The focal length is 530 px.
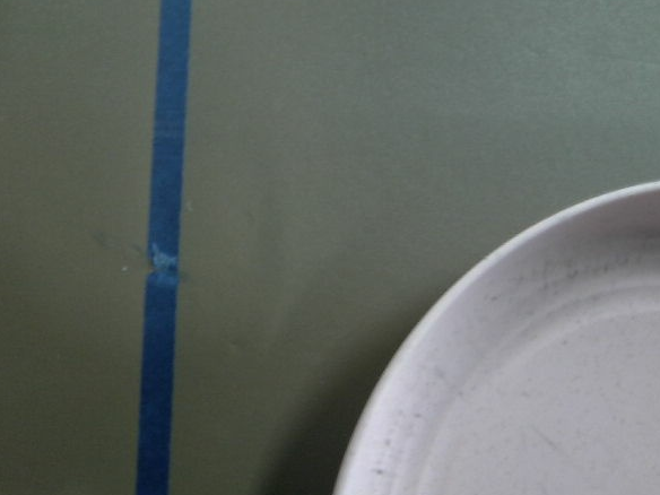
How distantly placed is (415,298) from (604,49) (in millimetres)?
110

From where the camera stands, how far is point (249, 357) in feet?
0.549

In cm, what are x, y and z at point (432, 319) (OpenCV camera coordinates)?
(2.8, 1.9, 14.3)

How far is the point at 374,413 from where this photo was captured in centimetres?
14.2

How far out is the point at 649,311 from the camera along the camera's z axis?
17.2 centimetres

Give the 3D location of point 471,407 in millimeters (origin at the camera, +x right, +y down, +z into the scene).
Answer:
(44, 50, 163)

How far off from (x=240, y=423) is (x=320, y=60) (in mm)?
121

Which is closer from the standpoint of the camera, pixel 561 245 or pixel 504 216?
pixel 561 245

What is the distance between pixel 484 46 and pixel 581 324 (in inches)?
3.87

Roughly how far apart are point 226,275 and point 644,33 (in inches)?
6.63

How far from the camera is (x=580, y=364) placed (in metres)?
0.169

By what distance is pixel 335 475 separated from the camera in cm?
16.8

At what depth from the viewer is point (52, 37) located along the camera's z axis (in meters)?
0.168

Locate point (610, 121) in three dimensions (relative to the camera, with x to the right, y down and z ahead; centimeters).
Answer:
(9.7, -4.4, 18.4)

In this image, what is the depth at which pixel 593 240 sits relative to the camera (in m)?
0.161

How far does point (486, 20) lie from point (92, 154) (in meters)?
0.139

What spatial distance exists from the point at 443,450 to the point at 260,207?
0.311ft

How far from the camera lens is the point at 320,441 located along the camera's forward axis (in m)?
0.168

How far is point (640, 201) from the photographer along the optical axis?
157mm
